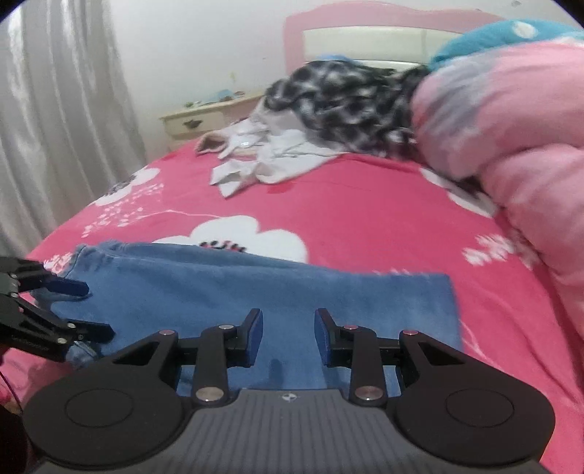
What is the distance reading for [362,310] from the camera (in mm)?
212

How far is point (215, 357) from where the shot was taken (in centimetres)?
7.3

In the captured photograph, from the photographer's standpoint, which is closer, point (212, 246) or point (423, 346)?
point (423, 346)

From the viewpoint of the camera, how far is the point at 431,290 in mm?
209

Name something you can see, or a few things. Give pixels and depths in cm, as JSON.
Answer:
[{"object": "pink headboard", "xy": [365, 22], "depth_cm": 95.7}]

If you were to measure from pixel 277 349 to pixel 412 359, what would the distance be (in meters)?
0.148

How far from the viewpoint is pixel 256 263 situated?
0.283 metres

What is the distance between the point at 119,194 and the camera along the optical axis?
0.552 meters

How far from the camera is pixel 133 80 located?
1.205 m

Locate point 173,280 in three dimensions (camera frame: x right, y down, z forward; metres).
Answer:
(-0.118, 0.030, 0.259)

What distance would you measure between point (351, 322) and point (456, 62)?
0.489 meters

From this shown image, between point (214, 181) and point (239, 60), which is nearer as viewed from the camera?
point (214, 181)

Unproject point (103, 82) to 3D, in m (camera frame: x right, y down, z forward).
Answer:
(-1.043, -0.940, 1.040)

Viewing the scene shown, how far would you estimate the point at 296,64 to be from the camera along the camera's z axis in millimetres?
1240

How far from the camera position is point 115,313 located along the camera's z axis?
0.241 meters

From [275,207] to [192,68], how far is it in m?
1.545

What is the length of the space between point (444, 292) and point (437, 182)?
293 mm

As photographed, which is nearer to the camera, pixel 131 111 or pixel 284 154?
pixel 284 154
